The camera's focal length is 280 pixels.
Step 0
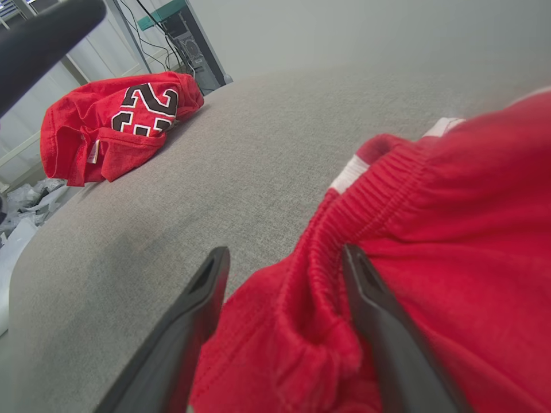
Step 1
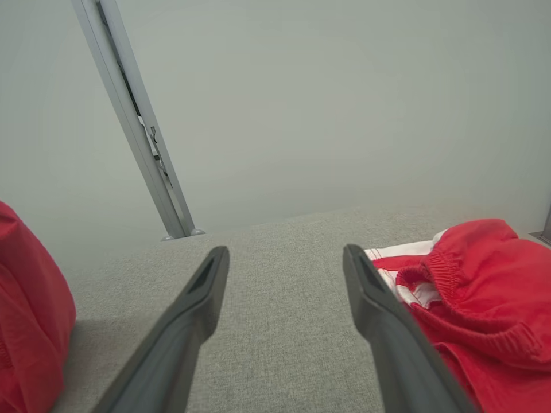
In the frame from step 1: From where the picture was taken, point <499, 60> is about 587 mm away.
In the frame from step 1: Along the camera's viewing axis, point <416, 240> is 324 mm out.
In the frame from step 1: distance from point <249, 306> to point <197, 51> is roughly 539 mm
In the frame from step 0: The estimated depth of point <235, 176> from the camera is 234 mm.
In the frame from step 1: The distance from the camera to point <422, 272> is 220 mm.
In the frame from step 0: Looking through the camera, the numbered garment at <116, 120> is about 357 mm away.
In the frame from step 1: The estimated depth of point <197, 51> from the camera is 591 mm.
